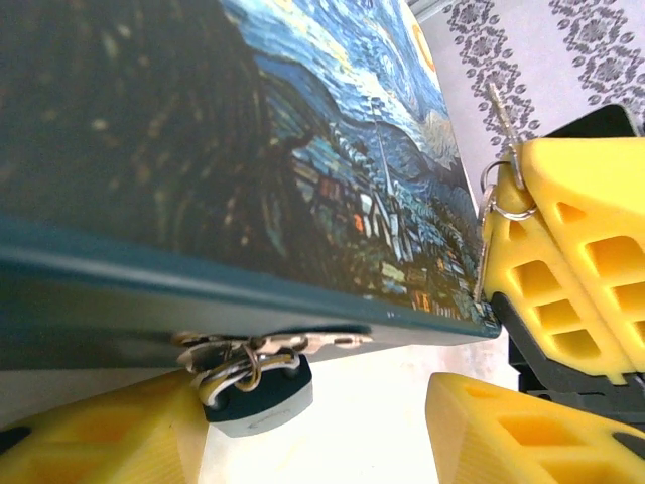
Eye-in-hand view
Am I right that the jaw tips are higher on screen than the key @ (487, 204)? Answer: no
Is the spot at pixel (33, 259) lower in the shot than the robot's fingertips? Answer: no
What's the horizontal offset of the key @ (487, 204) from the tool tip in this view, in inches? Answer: 2 inches to the right
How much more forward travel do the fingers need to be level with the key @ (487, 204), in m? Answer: 0.03 metres
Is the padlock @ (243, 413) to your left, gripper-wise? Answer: yes
